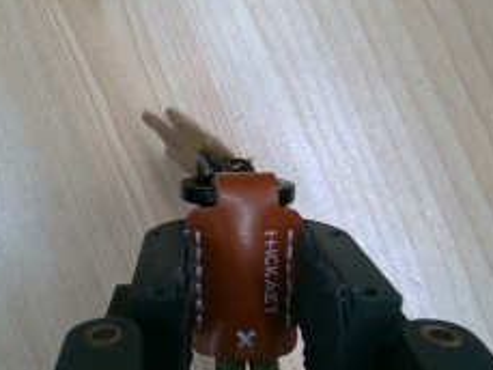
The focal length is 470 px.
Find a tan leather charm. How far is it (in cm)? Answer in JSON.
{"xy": [244, 231], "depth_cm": 8.0}
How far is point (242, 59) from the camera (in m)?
0.182
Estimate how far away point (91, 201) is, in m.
0.183
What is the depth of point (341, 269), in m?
0.077
